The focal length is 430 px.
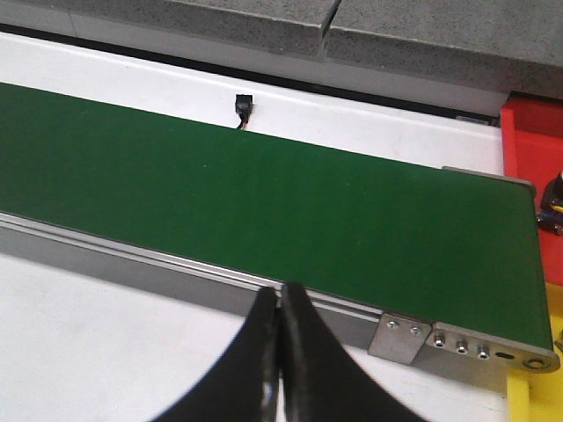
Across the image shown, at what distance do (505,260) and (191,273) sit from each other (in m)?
0.233

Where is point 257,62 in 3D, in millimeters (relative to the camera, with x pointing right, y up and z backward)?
(-29, 180, -567)

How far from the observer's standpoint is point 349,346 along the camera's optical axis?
1.141 feet

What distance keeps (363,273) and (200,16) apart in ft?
1.252

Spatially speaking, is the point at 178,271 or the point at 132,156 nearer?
the point at 178,271

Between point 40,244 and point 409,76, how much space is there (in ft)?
1.399

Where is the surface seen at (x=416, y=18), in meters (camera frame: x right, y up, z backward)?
(0.159, 0.211, -0.506)

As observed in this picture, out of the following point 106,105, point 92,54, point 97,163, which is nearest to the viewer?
point 97,163

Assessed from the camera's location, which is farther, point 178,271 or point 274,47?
point 274,47

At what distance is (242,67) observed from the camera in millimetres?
579

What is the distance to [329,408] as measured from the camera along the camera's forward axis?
0.063m

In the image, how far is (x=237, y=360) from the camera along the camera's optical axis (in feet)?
0.255

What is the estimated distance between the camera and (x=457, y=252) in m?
0.326

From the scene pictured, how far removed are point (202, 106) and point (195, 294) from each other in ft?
0.893

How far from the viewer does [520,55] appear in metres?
0.458

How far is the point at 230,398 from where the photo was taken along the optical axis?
66 mm

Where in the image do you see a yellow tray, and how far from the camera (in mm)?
[538,400], 323 mm

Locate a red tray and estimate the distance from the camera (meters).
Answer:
(532, 141), 0.509 meters

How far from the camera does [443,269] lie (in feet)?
1.038
